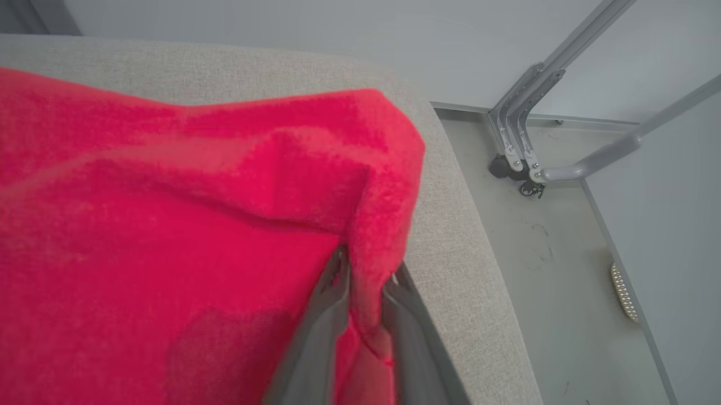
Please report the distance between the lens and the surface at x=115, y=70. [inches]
approx. 8.0 inches
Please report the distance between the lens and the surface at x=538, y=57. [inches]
approx. 25.7 inches
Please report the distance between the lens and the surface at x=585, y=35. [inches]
approx. 23.7 inches
